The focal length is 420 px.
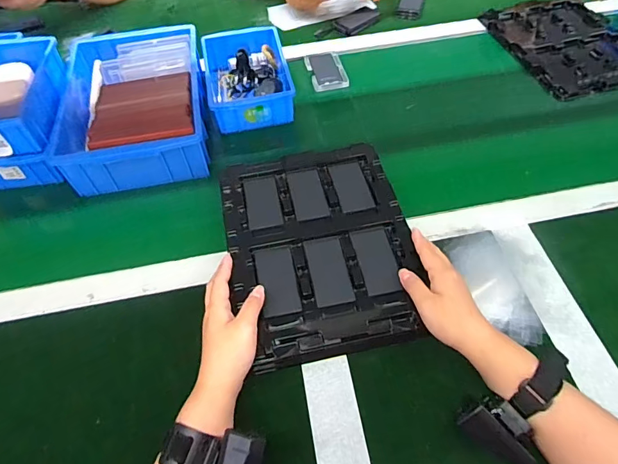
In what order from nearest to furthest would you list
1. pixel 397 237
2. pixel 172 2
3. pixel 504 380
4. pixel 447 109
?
1. pixel 504 380
2. pixel 397 237
3. pixel 447 109
4. pixel 172 2

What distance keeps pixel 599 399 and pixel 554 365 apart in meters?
0.049

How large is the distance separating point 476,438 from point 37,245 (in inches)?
28.59

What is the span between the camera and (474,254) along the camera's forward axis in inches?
21.10

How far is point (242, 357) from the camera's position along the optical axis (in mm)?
403

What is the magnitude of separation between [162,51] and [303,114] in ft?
0.823

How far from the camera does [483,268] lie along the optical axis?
1.720 feet

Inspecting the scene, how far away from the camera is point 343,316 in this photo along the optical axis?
0.455 metres

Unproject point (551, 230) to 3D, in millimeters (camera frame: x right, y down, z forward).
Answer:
(311, -2, 545)

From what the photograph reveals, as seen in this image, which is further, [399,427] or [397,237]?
[397,237]

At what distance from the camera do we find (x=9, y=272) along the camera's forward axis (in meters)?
0.725

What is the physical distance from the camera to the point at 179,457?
36.3 cm

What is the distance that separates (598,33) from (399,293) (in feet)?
2.396

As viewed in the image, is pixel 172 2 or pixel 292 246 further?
pixel 172 2

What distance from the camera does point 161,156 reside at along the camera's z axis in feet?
1.921

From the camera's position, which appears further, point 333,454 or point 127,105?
point 127,105

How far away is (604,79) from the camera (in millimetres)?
724

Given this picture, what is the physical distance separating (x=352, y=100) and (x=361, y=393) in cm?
48.6

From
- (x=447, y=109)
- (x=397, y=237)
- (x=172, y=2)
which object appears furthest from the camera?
(x=172, y=2)

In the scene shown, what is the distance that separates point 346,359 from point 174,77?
49.6cm

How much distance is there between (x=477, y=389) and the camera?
411 mm

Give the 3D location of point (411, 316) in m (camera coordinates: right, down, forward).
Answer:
(0.108, 0.090, 0.450)

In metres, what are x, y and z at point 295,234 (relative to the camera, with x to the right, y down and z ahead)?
(-0.017, 0.003, 0.520)
